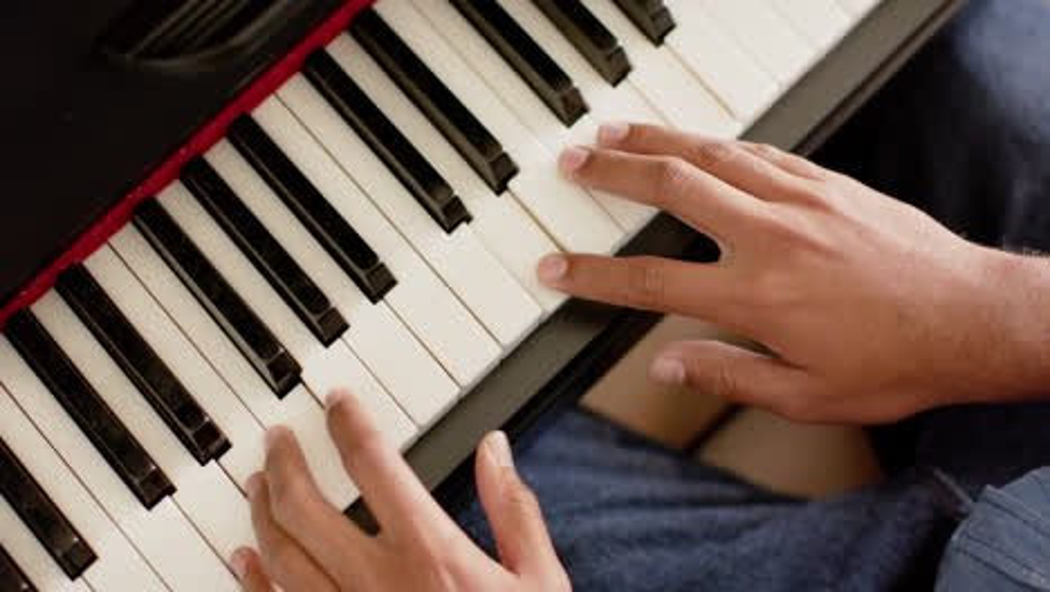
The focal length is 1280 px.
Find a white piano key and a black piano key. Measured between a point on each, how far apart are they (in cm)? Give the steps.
White piano key: pixel (393, 252), depth ≈ 51.8 cm
Black piano key: pixel (142, 366), depth ≈ 50.7 cm
Gap in the image plane ≈ 10.8 cm
Depth gap = 51.8 - 50.7 = 1.1 cm
Total distance = sqrt(gap in the image plane^2 + depth gap^2) = sqrt(10.8^2 + 1.1^2) = 10.9 cm
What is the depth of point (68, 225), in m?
0.49
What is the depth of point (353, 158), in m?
0.52
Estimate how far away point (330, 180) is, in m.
0.52
